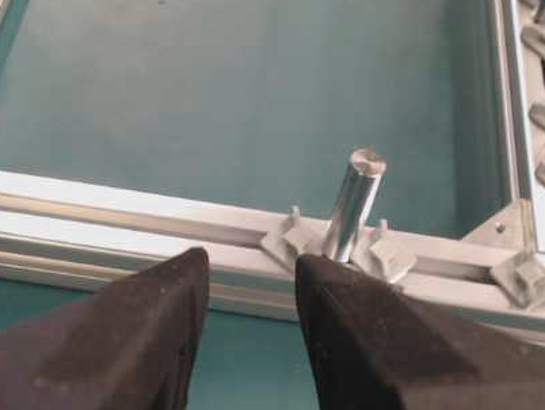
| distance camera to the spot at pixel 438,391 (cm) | 7.6 |
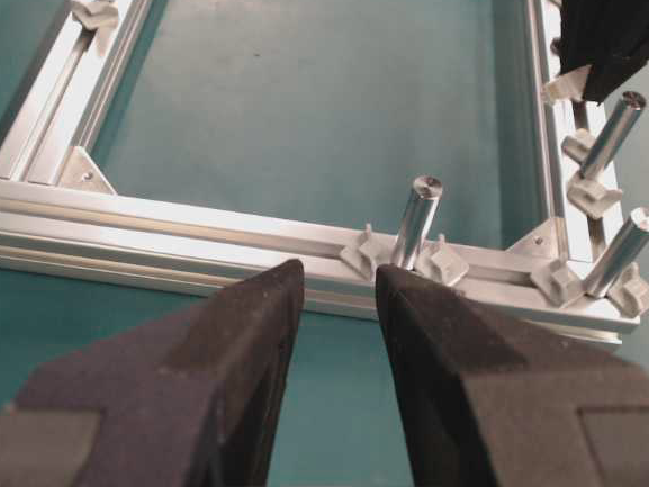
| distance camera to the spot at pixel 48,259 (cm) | 32.4 |
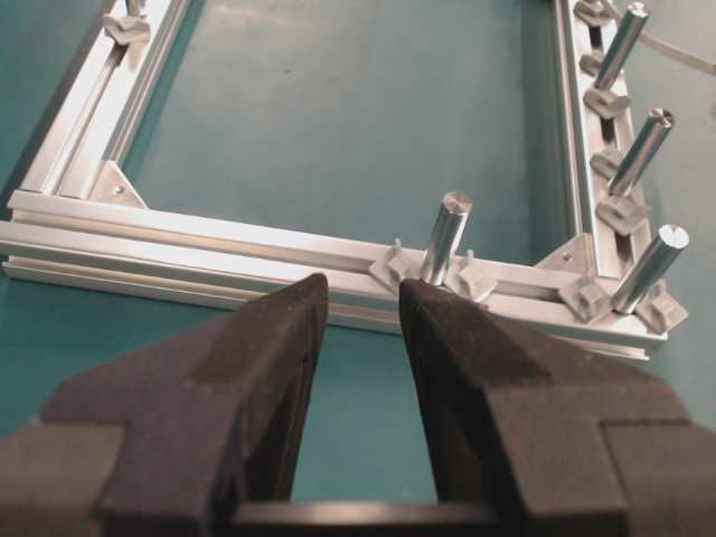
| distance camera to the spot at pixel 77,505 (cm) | 6.3 |
